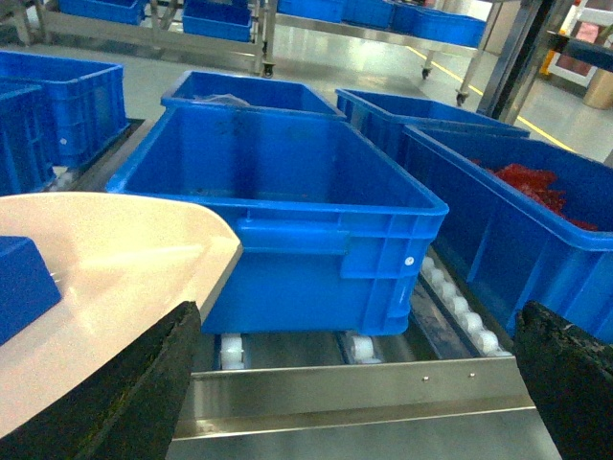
[request] How far should you strafe to line up with the white rollers at [231, 350] (millimeters)?
[reply] 99 mm left.
[request] How far do I shift left or right to line up with the large blue crate at [288, 212] (millimeters)?
[reply] 34 mm left.
[request] Estimate how much forward motion is left before the fingertips draw even with the white rollers at [231, 350]. Use millimeters.
[reply] 210 mm.
[request] Please report the distance between the fingertips and the tray at [116, 269]. Use millimeters.
[reply] 229 mm.
